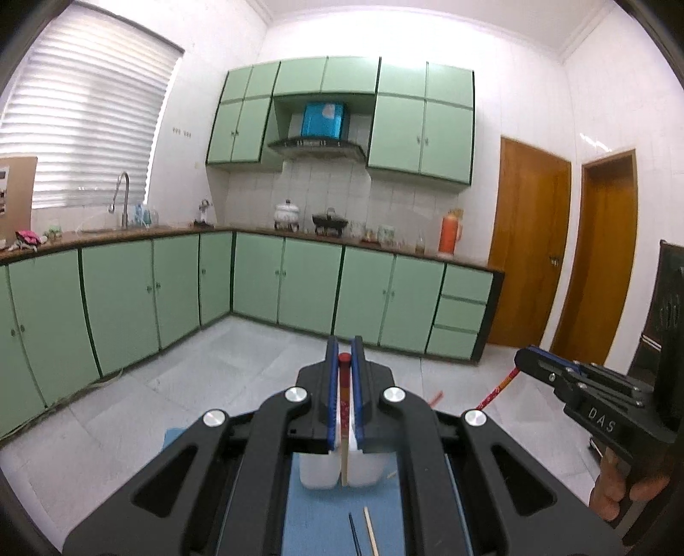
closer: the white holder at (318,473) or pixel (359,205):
The white holder at (318,473)
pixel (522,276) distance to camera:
2.14 metres
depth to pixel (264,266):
2.06 metres
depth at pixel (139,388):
1.01 metres
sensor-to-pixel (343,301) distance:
1.97 metres
